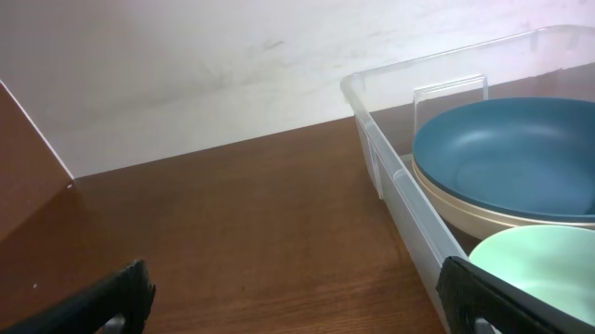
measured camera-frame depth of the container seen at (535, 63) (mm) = 373
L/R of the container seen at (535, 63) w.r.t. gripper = right
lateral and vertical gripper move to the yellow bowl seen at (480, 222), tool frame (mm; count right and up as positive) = (+147, -74)
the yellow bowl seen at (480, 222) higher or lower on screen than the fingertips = higher
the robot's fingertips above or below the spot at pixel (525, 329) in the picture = above
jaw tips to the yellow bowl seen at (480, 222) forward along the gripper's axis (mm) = 127
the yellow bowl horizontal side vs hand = right
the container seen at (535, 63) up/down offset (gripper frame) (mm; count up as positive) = +25
